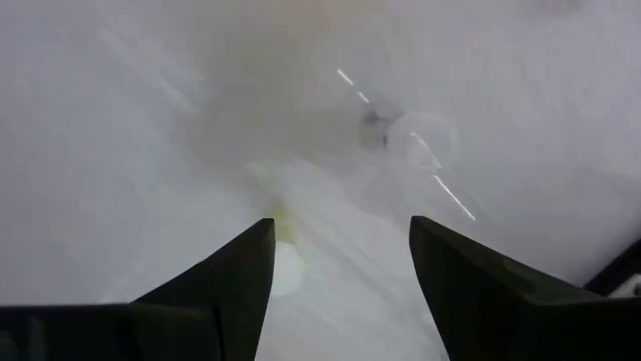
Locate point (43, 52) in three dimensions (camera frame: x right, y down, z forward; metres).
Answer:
(-0.159, -0.073, 0.187)

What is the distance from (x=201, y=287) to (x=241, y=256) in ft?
0.049

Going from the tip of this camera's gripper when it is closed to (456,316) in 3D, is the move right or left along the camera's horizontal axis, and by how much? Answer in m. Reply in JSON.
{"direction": "right", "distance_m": 0.023}

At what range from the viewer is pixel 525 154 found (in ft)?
0.722

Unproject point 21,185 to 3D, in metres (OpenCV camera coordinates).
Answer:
(-0.186, 0.004, 0.202)

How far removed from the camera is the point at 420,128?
0.211m

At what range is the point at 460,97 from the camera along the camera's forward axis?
209 mm

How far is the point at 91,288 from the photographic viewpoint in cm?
22.0

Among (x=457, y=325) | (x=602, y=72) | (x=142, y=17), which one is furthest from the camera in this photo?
(x=602, y=72)

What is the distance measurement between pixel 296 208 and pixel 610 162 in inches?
8.67

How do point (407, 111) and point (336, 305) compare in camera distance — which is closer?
point (407, 111)

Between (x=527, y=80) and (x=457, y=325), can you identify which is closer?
(x=457, y=325)

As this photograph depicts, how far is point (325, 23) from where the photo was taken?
194 mm

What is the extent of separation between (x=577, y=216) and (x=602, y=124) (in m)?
0.065

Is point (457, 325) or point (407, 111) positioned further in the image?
point (407, 111)

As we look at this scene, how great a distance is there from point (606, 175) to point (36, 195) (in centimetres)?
38.1

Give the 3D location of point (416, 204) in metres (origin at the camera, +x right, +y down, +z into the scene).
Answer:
(0.066, 0.017, 0.222)

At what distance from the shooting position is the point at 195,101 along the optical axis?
19.9 centimetres

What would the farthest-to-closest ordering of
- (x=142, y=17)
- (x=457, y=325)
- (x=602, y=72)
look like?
(x=602, y=72) > (x=142, y=17) > (x=457, y=325)

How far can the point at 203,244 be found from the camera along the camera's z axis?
21.9 centimetres

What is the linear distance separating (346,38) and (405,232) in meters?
0.132

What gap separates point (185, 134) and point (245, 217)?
0.211ft

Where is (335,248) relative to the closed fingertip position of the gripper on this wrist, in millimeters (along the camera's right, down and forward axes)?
(0, 29, 116)

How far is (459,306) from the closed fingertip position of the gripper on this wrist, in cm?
4.1

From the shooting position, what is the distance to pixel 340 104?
20.5 centimetres

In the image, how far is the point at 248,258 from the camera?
0.076 meters

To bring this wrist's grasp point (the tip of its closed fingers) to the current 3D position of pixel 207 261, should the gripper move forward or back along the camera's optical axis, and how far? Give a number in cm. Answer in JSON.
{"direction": "back", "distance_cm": 3.5}
